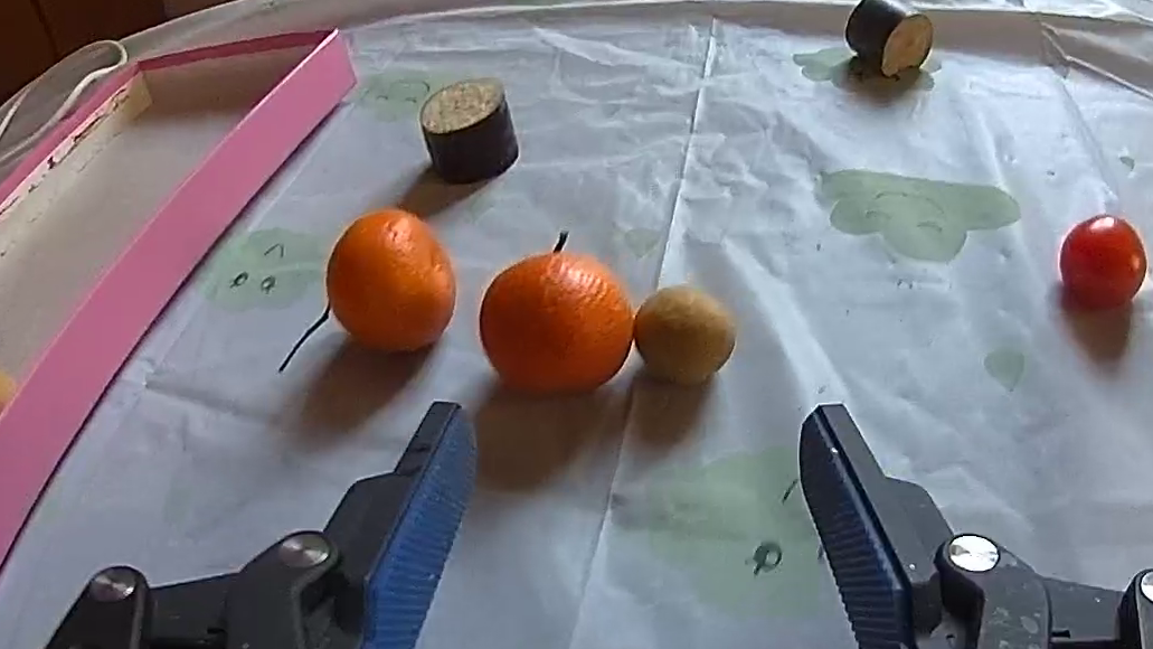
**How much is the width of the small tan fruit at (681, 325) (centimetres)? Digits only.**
2.5

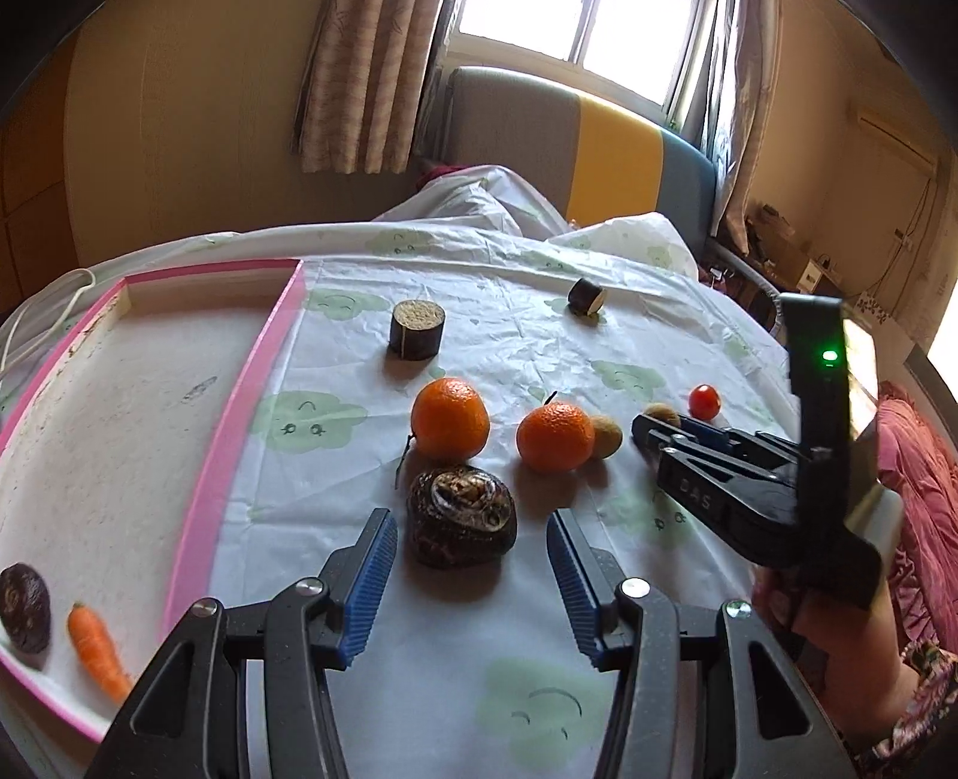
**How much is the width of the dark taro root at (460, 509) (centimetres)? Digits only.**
4.3

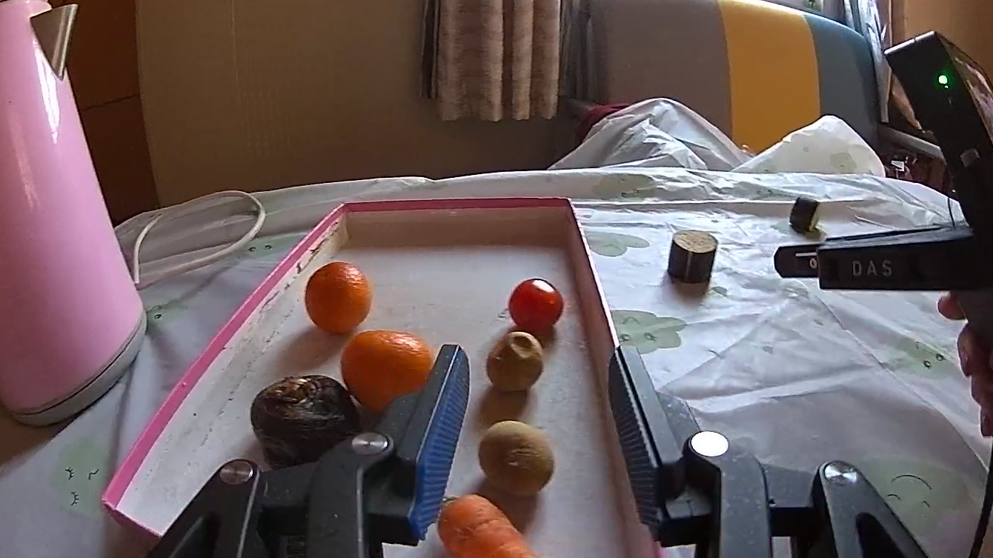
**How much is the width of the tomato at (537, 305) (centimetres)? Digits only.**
2.8

